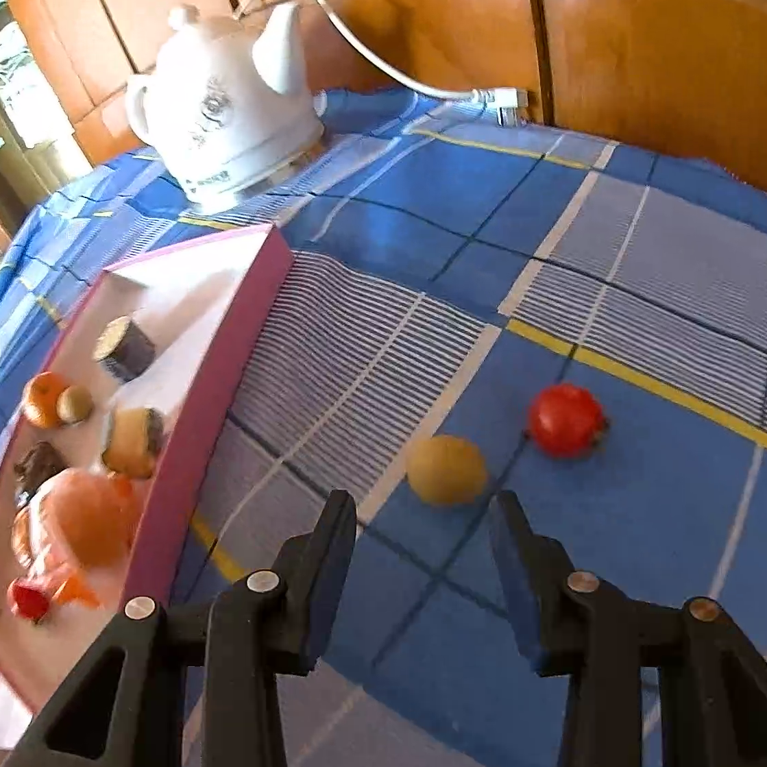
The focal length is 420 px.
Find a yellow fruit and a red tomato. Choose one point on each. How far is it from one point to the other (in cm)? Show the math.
Yellow fruit: pixel (446, 469), depth ≈ 14.1 cm
Red tomato: pixel (565, 419), depth ≈ 14.2 cm
Difference in the image plane ≈ 4.5 cm
Depth difference = 14.2 - 14.1 = 0.1 cm
Straight-line distance = √(difference in the image plane² + depth difference²) = √(4.5² + 0.1²) = 4.5 cm
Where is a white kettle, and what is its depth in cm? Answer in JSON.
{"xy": [225, 116], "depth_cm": 25.3}
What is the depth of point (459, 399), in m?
0.176
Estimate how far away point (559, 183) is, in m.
0.244
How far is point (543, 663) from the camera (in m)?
0.062
